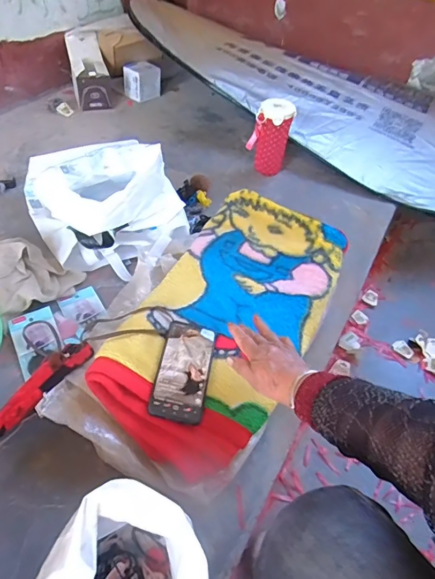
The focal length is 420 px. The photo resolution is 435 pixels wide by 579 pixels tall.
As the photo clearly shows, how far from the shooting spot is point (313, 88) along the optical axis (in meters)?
1.507

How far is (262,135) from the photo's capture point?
1173mm

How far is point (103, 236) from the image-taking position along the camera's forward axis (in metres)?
0.870

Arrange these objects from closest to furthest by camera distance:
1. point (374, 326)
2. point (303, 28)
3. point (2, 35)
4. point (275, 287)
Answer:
1. point (275, 287)
2. point (374, 326)
3. point (2, 35)
4. point (303, 28)

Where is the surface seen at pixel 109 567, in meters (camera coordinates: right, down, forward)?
(-0.132, 0.339, 0.517)

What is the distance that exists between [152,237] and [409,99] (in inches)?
47.30

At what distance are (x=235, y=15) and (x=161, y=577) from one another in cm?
222.3

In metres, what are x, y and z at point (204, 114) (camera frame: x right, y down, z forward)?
(-0.048, -0.637, 1.539)

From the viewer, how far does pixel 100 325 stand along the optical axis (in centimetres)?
74.6

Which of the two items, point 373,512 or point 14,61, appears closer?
point 373,512

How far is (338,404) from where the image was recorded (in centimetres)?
46.6

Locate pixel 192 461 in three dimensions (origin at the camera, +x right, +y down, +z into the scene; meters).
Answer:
(-0.035, 0.244, 0.603)

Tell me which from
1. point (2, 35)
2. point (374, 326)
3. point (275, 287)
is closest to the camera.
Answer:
point (275, 287)

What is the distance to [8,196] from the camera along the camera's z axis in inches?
41.62

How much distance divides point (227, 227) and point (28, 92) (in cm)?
100.8

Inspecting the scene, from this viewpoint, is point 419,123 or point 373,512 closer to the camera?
point 373,512

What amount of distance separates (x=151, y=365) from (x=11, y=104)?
45.95 inches

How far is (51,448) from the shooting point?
62.5cm

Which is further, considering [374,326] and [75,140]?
[75,140]

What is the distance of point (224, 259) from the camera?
820mm

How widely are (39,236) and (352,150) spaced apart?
0.955 m

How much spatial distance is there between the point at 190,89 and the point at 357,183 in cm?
79.9

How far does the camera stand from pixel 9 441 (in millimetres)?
626
